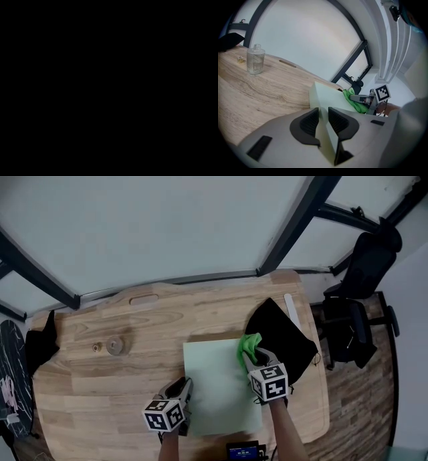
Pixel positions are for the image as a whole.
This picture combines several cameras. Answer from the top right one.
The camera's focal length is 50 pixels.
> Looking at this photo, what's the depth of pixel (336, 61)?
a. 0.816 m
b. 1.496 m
a
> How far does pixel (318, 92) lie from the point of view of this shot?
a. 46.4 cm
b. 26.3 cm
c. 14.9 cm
c
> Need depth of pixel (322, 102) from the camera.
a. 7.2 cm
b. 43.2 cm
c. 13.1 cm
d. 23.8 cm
c
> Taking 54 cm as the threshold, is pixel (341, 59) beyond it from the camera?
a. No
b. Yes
b
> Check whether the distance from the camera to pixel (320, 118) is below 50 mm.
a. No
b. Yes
a
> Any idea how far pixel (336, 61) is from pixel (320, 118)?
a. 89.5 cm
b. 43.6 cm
a
